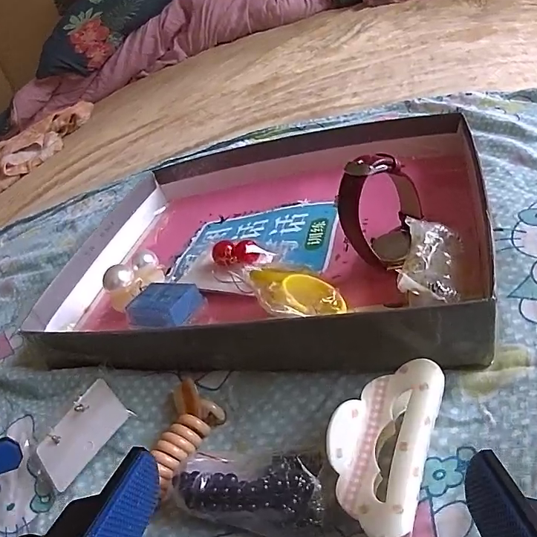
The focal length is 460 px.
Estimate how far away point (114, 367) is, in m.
0.267
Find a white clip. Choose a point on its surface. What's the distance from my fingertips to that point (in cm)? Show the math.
Where the fingertips would meet: pixel (315, 462), depth ≈ 12.9 cm
White clip: pixel (412, 390), depth ≈ 18.0 cm
Forward = object depth − fingertip depth = 18.0 − 12.9 = 5.1 cm
Right of the fingertips ≈ 3.9 cm
Down from the fingertips ≈ -1.5 cm
Distance = √(forward² + right² + down²) = √(5.1² + 3.9² + (-1.5)²) = 6.6 cm
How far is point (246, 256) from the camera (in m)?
0.280
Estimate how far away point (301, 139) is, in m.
0.368
